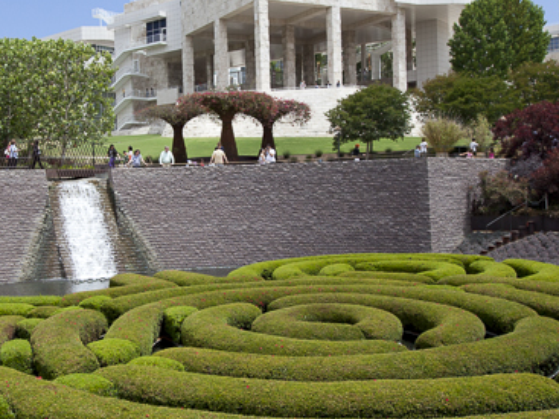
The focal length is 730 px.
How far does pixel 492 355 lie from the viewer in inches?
460

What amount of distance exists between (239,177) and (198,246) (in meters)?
3.54

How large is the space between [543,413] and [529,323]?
4989 millimetres

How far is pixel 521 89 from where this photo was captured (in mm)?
53838

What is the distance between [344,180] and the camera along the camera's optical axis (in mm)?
32236

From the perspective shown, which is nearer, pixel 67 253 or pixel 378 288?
pixel 378 288

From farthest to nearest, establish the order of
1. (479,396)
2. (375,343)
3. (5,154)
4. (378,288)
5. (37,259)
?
(5,154)
(37,259)
(378,288)
(375,343)
(479,396)

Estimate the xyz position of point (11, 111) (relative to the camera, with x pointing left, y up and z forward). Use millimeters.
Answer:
(15376, 5561, 40687)

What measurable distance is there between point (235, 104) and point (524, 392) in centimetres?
3141

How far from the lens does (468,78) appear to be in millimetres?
55701

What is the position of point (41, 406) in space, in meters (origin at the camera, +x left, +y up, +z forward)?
(3.13, -2.58, 9.27)

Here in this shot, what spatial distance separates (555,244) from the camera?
95.7ft

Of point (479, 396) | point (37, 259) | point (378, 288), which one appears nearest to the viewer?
point (479, 396)

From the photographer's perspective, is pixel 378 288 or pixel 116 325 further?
pixel 378 288

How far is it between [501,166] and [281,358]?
25.1 metres

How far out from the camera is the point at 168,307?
15567 millimetres

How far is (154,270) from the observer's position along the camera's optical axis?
2974 centimetres

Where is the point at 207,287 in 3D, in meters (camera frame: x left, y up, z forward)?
(1.81, -1.92, 17.89)

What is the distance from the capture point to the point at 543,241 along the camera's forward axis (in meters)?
29.7

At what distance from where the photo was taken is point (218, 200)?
3192cm

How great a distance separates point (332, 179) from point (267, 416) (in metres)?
23.6

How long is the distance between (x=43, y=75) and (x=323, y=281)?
1168 inches
